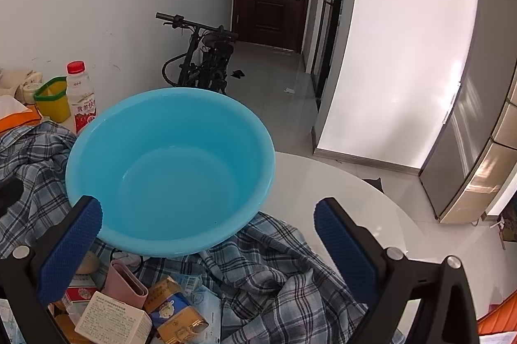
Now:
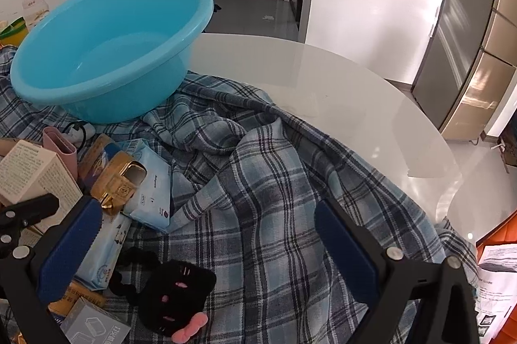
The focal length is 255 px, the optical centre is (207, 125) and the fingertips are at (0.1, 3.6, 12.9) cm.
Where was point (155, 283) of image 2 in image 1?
out of view
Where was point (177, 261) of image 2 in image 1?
out of view
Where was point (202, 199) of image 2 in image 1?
[248, 332]
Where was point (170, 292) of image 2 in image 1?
out of view
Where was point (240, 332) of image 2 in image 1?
out of view
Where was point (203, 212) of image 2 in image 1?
[247, 340]
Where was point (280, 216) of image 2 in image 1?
out of view
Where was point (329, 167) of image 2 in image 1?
[342, 307]
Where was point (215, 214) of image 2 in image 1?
[253, 338]
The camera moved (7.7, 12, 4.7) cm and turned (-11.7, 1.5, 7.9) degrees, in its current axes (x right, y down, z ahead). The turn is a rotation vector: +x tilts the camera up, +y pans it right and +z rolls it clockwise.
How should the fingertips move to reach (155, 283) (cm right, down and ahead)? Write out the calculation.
In image 1: out of view, so can't triangulate
Depth by eye ≈ 16.0 cm
Right of the camera ≈ -3.9 cm
Down from the camera ≈ 11.7 cm
Offset = (right, down, depth) - fingertips = (-3.9, 11.7, 16.0) - (0.1, 3.6, 12.9) = (-4.0, 8.1, 3.1) cm
Is that point where the fingertips would close? no
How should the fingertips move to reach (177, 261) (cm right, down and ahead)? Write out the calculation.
In image 1: out of view, so can't triangulate
Depth by eye ≈ 17.9 cm
Right of the camera ≈ -2.3 cm
Down from the camera ≈ 10.7 cm
Offset = (right, down, depth) - fingertips = (-2.3, 10.7, 17.9) - (0.1, 3.6, 12.9) = (-2.4, 7.1, 5.0) cm
Is that point where the fingertips would close? no
